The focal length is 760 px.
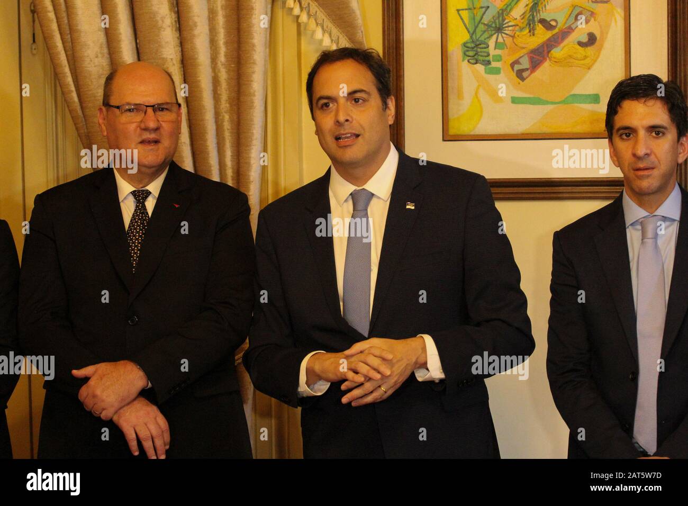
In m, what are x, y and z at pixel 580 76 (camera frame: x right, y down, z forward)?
(1.05, -0.78, 3.38)

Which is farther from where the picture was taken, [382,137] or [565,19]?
[565,19]

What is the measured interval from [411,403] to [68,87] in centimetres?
222

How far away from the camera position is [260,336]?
2.57 m

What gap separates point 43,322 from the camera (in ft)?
8.57

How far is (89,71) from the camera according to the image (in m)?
3.47

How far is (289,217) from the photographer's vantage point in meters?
2.67

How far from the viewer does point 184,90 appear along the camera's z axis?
138 inches

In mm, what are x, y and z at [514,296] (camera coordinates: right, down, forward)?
(548, 138, 2445)

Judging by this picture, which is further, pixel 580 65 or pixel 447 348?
pixel 580 65

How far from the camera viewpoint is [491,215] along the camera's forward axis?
8.31ft

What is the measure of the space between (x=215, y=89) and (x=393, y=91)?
823 mm

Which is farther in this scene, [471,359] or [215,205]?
[215,205]

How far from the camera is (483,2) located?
3410mm

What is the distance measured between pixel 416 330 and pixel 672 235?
92cm

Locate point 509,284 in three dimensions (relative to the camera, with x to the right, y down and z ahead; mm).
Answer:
(531, 101, 2445)

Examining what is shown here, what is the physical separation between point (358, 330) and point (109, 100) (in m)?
1.29

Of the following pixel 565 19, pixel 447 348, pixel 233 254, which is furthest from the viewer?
pixel 565 19

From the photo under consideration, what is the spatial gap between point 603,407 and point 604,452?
0.15 metres

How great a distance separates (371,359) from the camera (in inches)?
88.9

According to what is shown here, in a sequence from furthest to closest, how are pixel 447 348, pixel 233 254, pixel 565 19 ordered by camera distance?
pixel 565 19, pixel 233 254, pixel 447 348

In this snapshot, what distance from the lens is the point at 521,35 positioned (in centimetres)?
341

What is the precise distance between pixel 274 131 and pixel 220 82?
34cm
